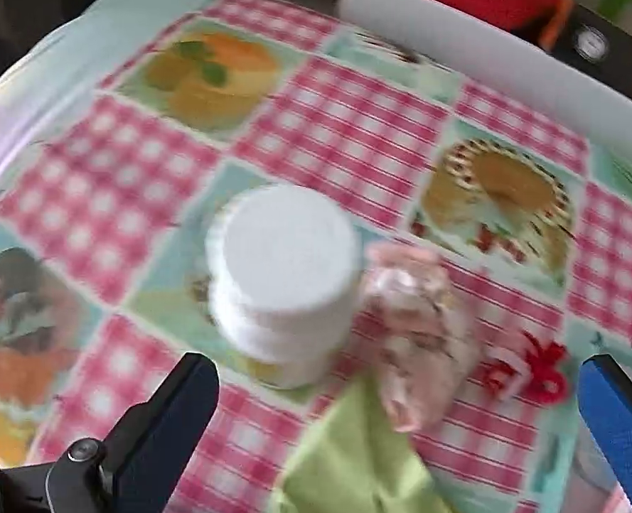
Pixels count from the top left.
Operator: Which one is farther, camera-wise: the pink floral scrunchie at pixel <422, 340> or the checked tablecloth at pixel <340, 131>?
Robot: the checked tablecloth
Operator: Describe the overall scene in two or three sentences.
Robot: A white lidded container stands on a table covered with a patterned cloth, next to a crumpled pink fabric item, a small red bow-like item and a piece of light green cloth. Two gripper fingers reach in from the lower left and right edges of the photo.
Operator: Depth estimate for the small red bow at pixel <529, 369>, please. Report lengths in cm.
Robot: 20.8 cm
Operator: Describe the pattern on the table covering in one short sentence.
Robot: It has pink-and-white checked squares alternating with pictures of food.
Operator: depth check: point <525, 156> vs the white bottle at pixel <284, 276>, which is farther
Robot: point <525, 156>
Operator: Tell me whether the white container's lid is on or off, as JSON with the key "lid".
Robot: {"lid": "on"}
